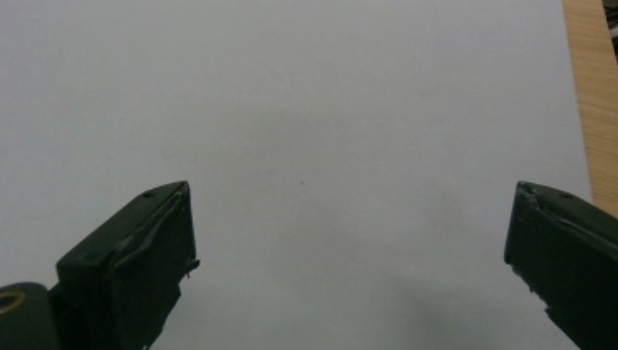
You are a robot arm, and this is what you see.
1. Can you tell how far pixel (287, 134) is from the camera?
171 mm
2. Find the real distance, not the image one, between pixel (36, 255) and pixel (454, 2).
251 mm
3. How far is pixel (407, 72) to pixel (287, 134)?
74 mm
